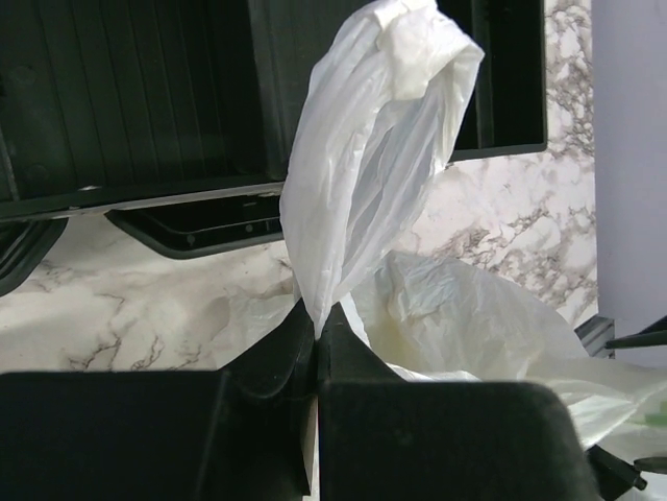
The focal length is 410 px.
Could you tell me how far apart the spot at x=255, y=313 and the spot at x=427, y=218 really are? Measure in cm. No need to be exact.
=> 21 centimetres.
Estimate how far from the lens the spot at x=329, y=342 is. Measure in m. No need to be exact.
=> 0.10 metres.
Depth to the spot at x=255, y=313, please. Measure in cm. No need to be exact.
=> 32 centimetres.
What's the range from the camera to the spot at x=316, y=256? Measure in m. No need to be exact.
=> 0.11 metres.
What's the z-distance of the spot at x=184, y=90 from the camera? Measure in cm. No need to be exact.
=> 16 centimetres.
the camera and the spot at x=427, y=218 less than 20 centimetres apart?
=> No.
